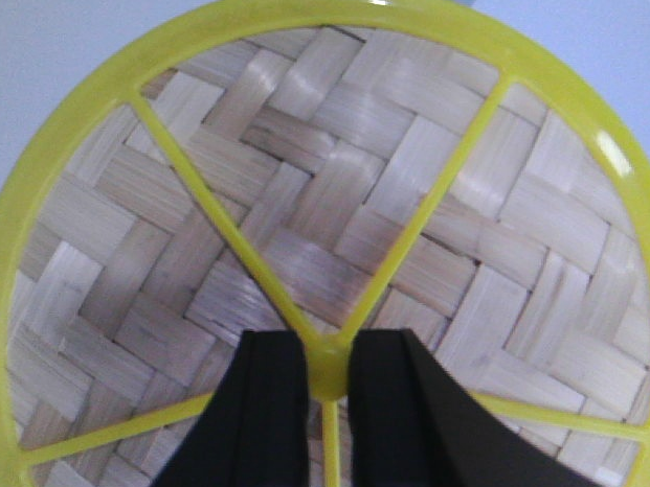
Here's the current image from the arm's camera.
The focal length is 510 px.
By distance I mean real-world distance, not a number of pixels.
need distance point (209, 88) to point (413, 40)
0.058 m
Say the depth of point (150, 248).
0.132 m
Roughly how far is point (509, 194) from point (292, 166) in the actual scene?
0.057 m
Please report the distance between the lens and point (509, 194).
0.134 m
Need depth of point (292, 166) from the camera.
0.133 m
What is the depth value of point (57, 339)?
0.134 m
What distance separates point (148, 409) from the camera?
0.127 m
